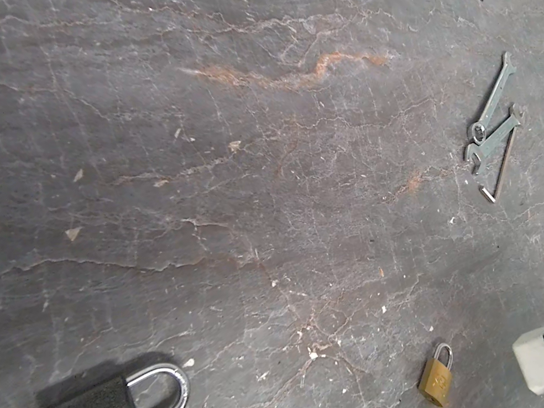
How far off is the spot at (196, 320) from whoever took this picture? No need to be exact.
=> ~20cm
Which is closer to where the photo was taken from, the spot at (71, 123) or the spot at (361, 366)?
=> The spot at (71, 123)
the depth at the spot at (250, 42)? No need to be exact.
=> ~25cm
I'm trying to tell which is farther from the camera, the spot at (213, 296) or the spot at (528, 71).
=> The spot at (528, 71)
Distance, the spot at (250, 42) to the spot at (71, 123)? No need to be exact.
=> ~11cm
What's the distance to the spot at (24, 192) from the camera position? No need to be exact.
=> ~18cm
